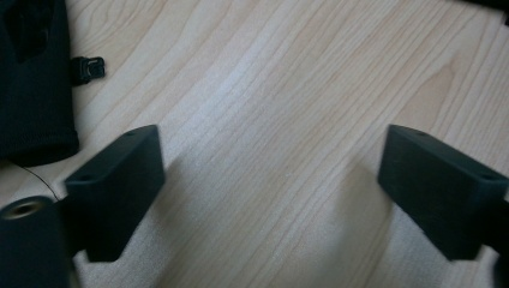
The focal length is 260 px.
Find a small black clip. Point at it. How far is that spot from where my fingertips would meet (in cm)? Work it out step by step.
Where the fingertips would meet: pixel (277, 148), depth ≈ 11.2 cm
Small black clip: pixel (87, 67), depth ≈ 11.6 cm
Forward = object depth - fingertip depth = 11.6 - 11.2 = 0.4 cm
Right of the fingertips ≈ -8.5 cm
Down from the fingertips ≈ -3.6 cm
Straight-line distance = sqrt(forward^2 + right^2 + down^2) = sqrt(0.4^2 + (-8.5)^2 + (-3.6)^2) = 9.2 cm
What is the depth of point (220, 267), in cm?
8.8
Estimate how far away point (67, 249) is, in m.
0.052
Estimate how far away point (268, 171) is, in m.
0.101
